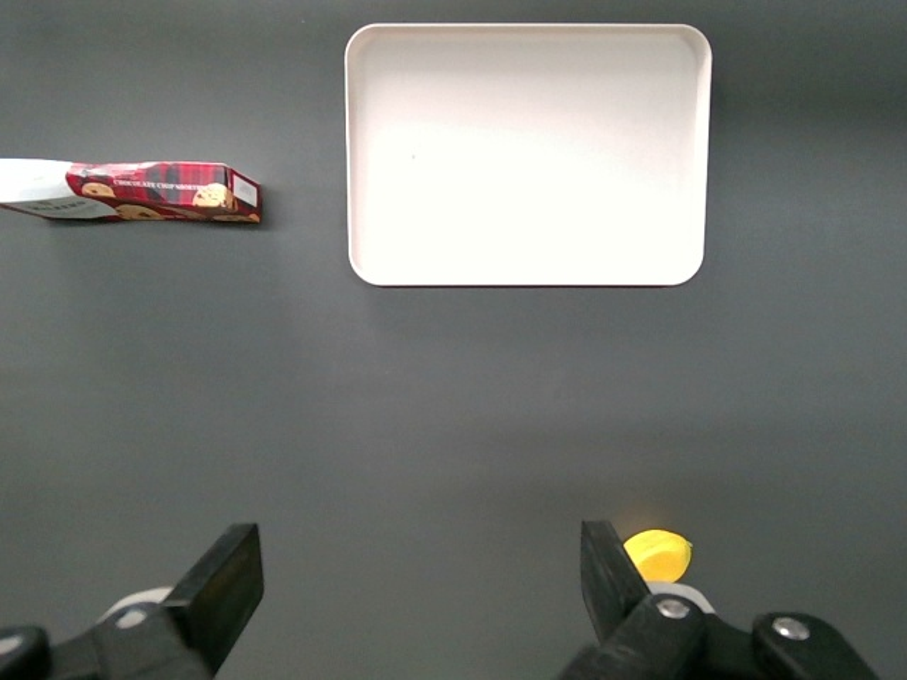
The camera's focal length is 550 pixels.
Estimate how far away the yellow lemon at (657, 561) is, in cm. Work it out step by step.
True size: about 5.6 cm
Opposite edges: (656, 582), (659, 529)
Size in the image = sqrt((659 - 656)^2 + (582 - 529)^2) = 53 px
Distance from the camera = focal length * true size / size in the image = 550 * 5.6 / 53 = 58.1 cm
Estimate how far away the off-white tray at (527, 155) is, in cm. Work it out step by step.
True size: about 37.3 cm
Opposite edges: (346, 155), (707, 155)
Size in the image = 707 - 346 = 361 px
Distance from the camera = focal length * true size / size in the image = 550 * 37.3 / 361 = 56.8 cm
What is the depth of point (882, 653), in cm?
63.1
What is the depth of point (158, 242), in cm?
58.2
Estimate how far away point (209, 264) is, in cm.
58.4
